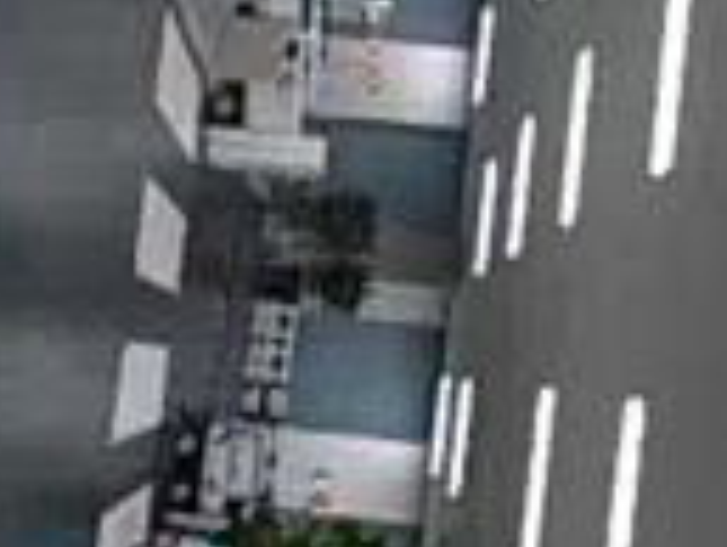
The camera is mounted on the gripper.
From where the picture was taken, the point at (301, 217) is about 15.47 m away.
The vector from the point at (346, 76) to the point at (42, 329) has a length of 10.55 m.
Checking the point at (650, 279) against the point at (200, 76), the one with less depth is the point at (650, 279).
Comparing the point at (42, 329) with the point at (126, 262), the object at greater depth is the point at (126, 262).
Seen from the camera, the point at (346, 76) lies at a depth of 14.89 m.
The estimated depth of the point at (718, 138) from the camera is 5.75 m.
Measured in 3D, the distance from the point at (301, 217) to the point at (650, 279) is 9.19 m.
